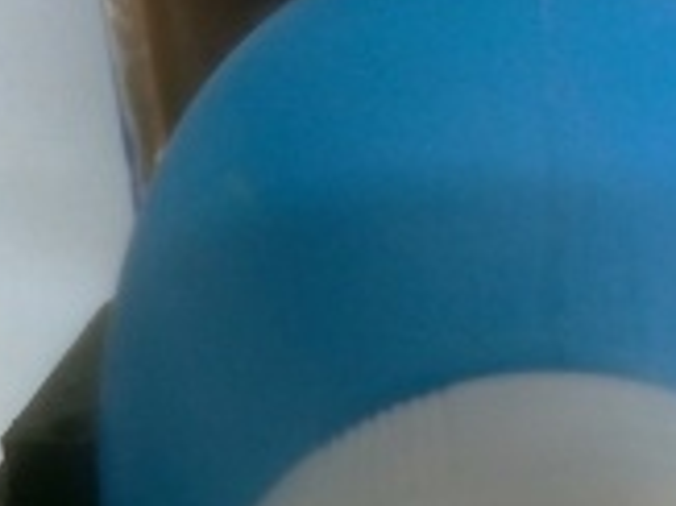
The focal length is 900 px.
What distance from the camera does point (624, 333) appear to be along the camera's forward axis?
73 mm

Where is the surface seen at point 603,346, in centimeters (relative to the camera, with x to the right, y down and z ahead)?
(2.2, 0.8, 7.3)

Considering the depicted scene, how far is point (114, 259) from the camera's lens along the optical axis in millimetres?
330

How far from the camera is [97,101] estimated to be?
31.5cm

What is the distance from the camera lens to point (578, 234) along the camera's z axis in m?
0.075

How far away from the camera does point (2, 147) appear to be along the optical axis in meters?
0.322

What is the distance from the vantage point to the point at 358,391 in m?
0.074

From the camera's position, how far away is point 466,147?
0.078m

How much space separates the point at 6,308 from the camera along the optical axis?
0.338m

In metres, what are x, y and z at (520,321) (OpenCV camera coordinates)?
(0.015, 0.006, 0.073)

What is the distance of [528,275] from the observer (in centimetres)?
7.4

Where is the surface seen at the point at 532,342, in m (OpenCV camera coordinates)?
(0.016, 0.007, 0.073)

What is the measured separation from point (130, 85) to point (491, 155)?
0.287ft
